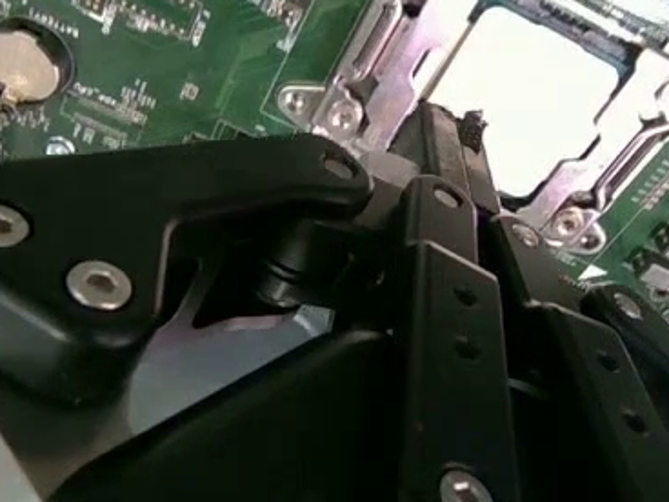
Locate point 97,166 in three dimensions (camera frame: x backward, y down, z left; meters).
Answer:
(-0.088, -0.010, 0.028)

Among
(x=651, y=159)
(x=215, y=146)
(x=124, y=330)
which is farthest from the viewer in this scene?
(x=651, y=159)

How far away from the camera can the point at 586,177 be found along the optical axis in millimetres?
186

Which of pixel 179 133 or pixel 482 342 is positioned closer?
pixel 482 342

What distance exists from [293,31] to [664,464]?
0.133 metres

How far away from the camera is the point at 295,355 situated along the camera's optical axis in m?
0.083

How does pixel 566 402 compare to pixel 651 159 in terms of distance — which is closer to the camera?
pixel 566 402

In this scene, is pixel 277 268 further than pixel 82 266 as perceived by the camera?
Yes

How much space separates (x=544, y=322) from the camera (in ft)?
0.321

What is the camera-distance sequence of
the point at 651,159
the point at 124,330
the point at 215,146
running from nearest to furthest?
1. the point at 124,330
2. the point at 215,146
3. the point at 651,159

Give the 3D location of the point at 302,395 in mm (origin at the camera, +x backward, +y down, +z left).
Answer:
(-77, 15, 3)

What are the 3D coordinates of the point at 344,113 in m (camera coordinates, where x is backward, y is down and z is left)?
(-0.182, -0.035, -0.003)

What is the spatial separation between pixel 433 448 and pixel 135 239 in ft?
0.127

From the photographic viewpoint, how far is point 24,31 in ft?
0.584

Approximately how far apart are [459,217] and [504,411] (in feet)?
0.145

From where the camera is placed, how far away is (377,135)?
18.3 cm

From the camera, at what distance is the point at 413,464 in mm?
65

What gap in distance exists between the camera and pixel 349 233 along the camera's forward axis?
4.23 inches

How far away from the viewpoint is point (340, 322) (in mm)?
111

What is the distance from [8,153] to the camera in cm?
20.9

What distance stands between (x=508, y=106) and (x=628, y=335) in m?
0.080

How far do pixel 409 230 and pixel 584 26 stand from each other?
91mm

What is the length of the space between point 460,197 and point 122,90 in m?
0.110
